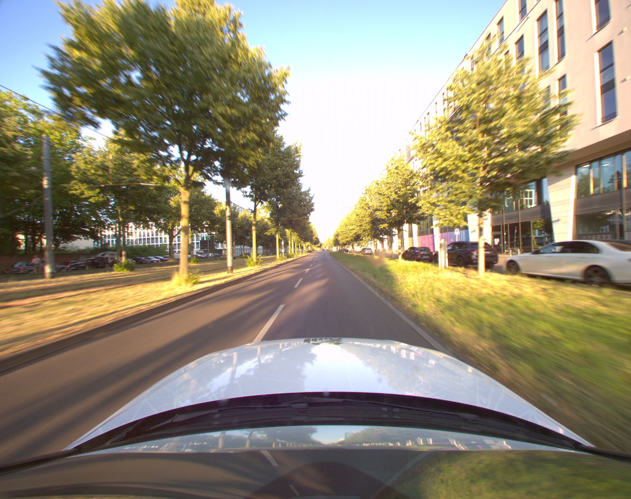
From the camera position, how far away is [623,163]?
49.7ft

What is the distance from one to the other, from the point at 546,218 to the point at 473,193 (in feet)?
58.6

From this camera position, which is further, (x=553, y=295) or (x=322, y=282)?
(x=322, y=282)

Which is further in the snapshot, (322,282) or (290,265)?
(290,265)

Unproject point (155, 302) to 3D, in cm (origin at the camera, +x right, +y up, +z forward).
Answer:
(-436, -142, 626)

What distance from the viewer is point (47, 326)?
4.63 meters

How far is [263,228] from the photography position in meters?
58.5

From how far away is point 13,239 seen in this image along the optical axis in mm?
33029

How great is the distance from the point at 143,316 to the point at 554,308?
353 inches

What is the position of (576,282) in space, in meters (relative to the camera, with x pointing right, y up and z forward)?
(8.67, -1.15, 7.98)

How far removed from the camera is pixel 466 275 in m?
9.92

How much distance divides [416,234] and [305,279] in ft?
140

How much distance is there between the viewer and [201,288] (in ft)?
28.0

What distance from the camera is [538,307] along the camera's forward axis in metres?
5.05

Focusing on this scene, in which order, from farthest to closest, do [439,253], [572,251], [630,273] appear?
[439,253], [572,251], [630,273]

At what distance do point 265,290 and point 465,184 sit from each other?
891 centimetres

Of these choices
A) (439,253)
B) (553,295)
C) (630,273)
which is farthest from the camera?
(439,253)

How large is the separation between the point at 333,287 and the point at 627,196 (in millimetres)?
20432

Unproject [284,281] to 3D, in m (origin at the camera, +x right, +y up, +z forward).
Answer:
(-1.68, -1.57, 11.27)

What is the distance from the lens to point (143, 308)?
5697mm

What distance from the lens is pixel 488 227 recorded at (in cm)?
2743

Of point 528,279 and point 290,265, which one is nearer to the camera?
point 528,279

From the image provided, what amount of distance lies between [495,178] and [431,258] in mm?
12460
